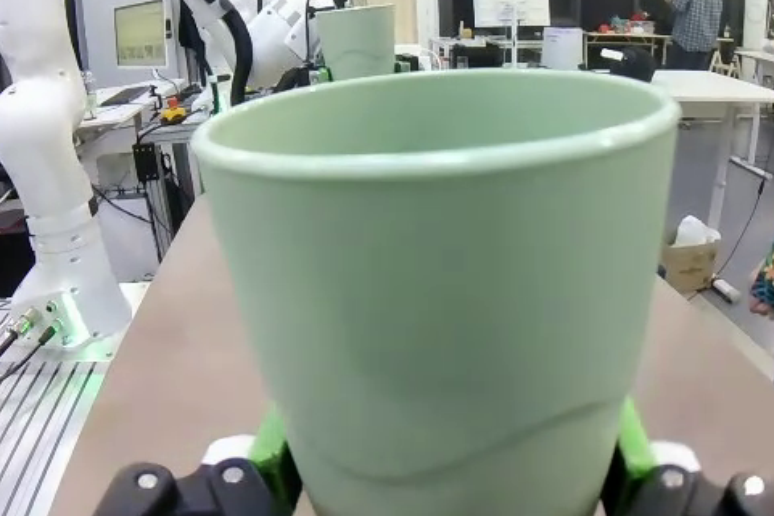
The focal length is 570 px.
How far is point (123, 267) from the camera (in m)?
2.351
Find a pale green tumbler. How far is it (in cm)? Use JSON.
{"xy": [441, 235], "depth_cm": 6.0}
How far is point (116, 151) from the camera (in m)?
2.369
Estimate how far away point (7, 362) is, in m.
0.690
